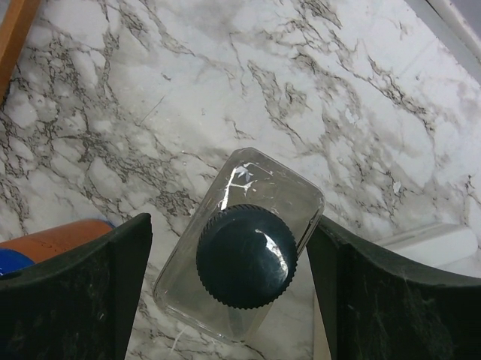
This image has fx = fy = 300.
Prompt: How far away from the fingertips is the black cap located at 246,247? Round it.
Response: 5 centimetres

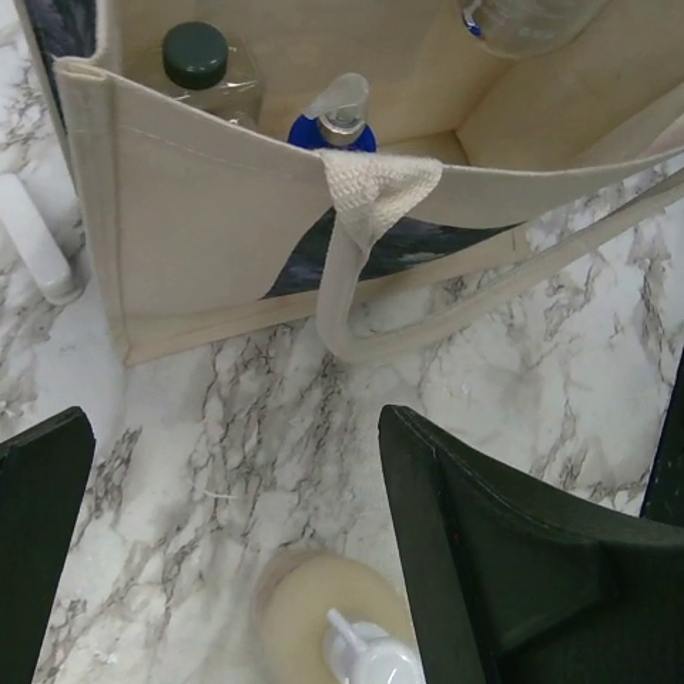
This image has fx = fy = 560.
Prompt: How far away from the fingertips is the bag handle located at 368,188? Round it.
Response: 7 centimetres

